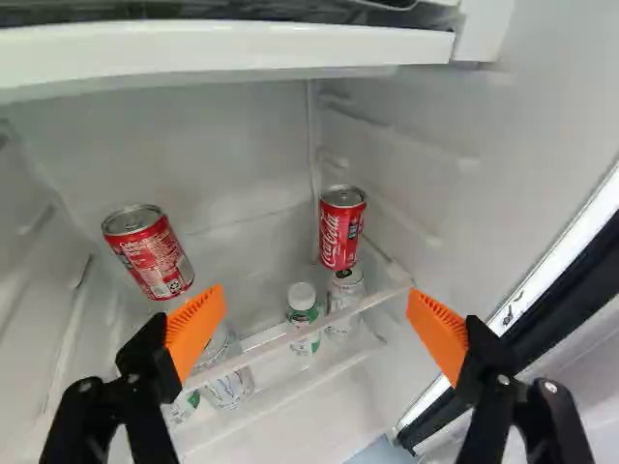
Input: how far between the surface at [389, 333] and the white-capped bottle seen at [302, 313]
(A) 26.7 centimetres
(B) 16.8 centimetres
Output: B
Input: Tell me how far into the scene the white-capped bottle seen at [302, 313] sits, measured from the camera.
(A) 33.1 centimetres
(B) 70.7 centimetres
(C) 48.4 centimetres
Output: A
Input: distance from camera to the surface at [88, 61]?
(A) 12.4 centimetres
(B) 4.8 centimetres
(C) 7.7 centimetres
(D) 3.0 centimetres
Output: C
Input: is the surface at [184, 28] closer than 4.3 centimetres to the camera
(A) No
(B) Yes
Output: A
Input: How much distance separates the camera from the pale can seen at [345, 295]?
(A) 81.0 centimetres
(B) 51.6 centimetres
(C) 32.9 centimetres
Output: C
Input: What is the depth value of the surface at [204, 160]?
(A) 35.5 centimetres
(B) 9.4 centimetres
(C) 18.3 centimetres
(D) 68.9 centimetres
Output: A
